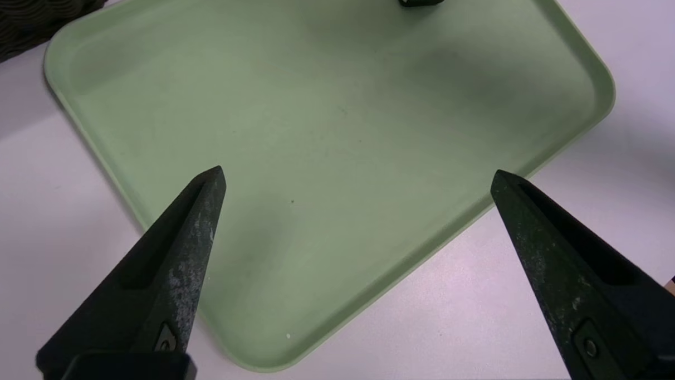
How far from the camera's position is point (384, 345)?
24.6 cm

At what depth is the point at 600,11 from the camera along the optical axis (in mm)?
345

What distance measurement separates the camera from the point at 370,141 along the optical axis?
0.891 feet

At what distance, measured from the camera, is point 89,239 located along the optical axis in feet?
0.734

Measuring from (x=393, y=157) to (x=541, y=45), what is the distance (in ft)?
0.593

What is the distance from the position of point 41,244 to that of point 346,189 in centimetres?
19.9

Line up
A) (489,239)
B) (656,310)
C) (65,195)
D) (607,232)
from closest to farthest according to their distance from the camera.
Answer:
(656,310)
(65,195)
(489,239)
(607,232)

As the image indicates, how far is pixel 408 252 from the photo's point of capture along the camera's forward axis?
0.261 meters

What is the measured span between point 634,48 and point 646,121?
0.074m

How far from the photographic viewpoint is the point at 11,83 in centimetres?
23.2

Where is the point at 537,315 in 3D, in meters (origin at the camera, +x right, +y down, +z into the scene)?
(0.151, 0.095, 0.272)

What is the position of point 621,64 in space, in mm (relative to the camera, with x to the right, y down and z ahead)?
(264, -116, 337)

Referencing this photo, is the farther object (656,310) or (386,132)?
(386,132)

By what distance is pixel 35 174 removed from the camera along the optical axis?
8.85 inches

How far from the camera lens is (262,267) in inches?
9.42

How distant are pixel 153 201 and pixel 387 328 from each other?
18.0 cm

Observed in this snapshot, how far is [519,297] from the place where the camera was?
10.73 inches

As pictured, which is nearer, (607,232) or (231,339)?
(231,339)

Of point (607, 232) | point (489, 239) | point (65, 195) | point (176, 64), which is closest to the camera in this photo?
point (65, 195)

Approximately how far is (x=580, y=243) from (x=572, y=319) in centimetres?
1.9

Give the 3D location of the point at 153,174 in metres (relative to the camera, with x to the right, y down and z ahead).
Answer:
(-0.123, -0.010, 0.237)

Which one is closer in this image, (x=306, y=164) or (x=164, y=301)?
(x=164, y=301)

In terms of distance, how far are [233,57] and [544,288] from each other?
0.247 meters
